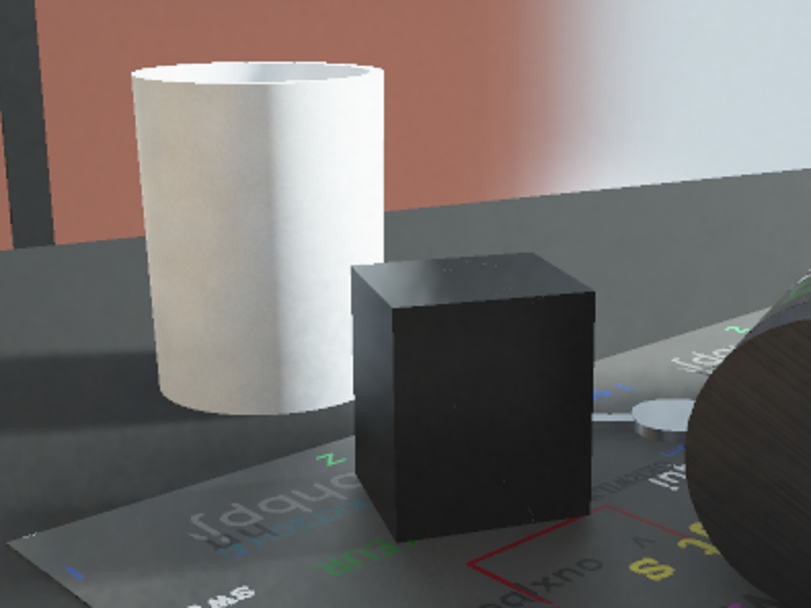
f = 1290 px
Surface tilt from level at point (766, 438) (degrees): 90 degrees
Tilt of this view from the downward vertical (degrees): 75 degrees
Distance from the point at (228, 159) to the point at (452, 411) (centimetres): 10.1 cm
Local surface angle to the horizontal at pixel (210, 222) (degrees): 89 degrees
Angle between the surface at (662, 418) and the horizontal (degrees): 1 degree
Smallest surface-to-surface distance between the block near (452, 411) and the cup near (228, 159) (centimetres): 4.7 cm
